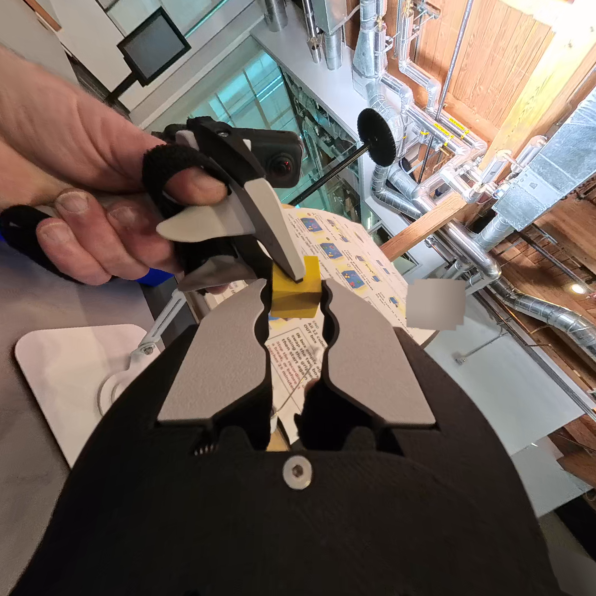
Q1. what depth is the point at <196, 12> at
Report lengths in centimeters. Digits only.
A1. 364.7

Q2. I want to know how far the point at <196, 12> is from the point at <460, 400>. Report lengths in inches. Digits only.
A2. 224.9

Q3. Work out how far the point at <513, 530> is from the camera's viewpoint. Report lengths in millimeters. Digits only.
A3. 46

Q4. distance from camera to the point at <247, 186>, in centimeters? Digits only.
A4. 12.4

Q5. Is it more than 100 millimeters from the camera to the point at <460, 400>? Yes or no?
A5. no

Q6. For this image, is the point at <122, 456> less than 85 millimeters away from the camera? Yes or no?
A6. yes

